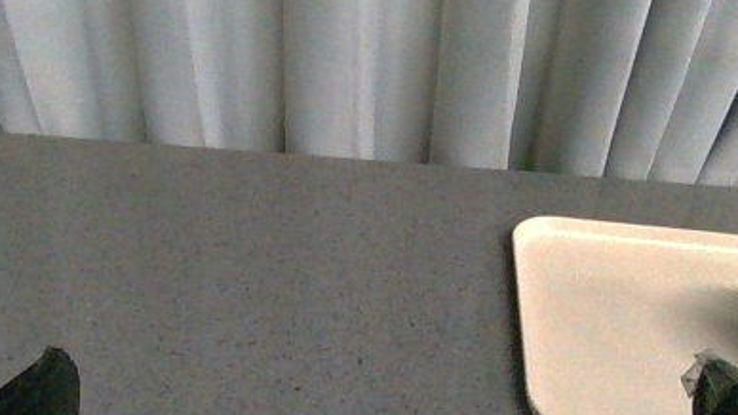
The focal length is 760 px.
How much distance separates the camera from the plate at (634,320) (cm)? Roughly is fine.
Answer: As far as I can tell, the plate at (634,320) is 49 cm from the camera.
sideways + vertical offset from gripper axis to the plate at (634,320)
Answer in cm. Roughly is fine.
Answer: To line the gripper up with the plate at (634,320) in its own frame, it should move 20 cm right and 23 cm down.
